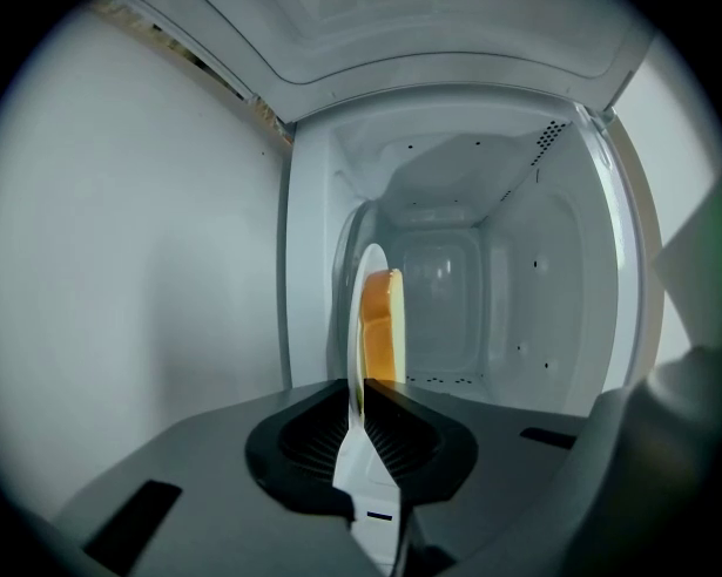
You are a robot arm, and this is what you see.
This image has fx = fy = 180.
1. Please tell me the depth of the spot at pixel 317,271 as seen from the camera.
101 millimetres.
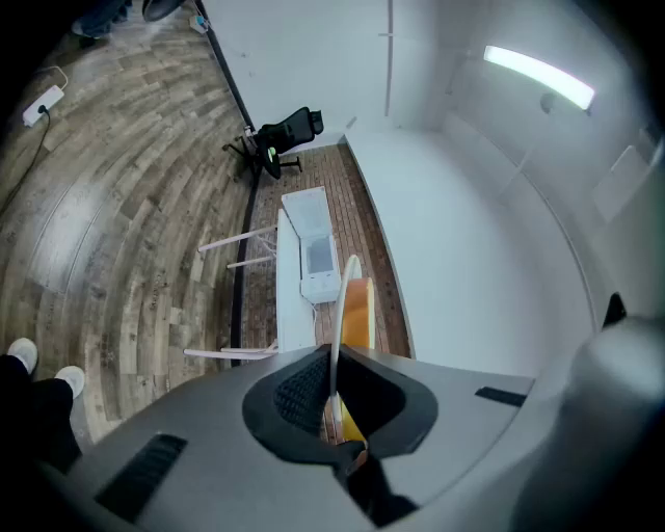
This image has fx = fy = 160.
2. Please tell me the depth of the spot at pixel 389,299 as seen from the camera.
1170 millimetres.
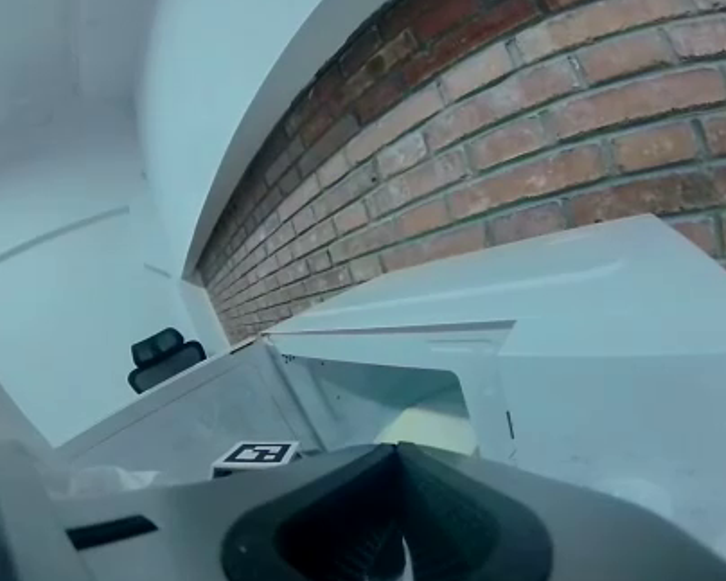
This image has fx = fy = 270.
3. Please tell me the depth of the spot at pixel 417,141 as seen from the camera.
431 millimetres.
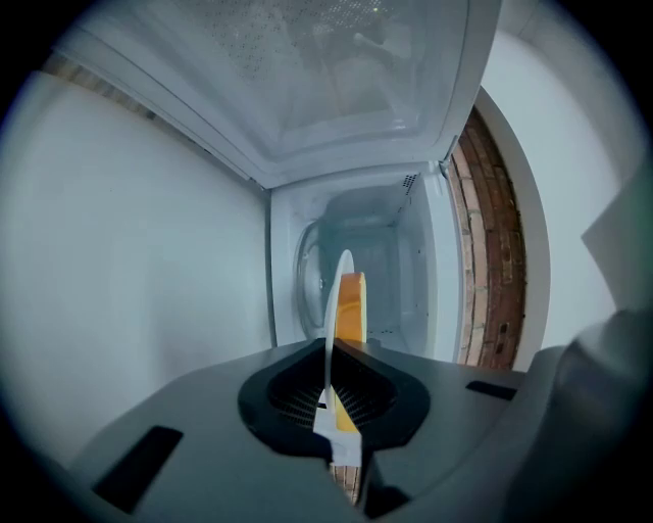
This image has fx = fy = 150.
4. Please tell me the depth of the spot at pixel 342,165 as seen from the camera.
156 millimetres.
